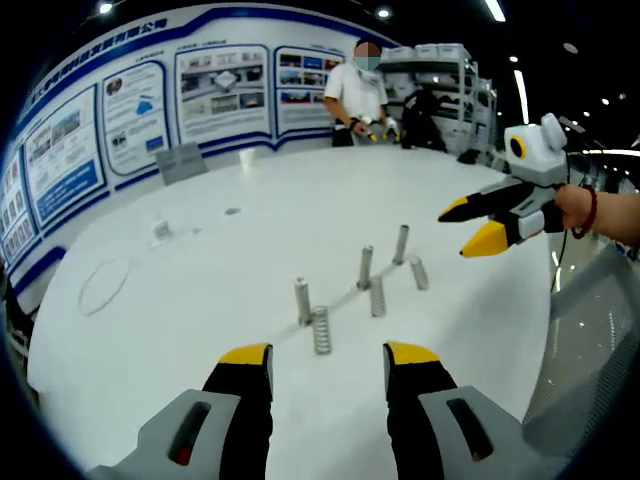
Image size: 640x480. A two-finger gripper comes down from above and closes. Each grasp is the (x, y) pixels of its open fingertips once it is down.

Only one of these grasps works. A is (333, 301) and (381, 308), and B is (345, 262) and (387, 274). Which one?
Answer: B

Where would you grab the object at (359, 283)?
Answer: [[352, 278], [383, 271]]

